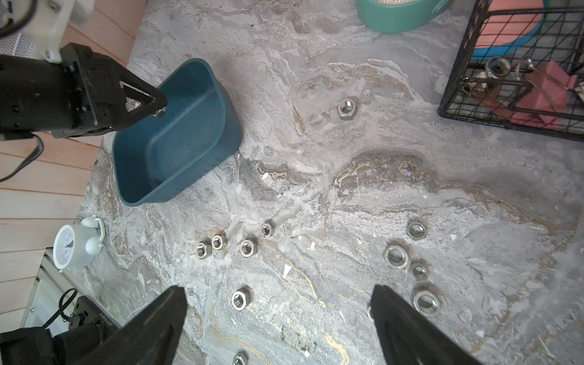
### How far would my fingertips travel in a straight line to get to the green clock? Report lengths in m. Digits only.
0.331

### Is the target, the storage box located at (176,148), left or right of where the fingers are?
left

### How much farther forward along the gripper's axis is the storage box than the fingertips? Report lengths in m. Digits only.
0.327

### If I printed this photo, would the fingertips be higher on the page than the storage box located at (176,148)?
no

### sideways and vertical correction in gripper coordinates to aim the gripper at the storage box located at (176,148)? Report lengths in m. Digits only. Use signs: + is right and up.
-0.210, -0.042

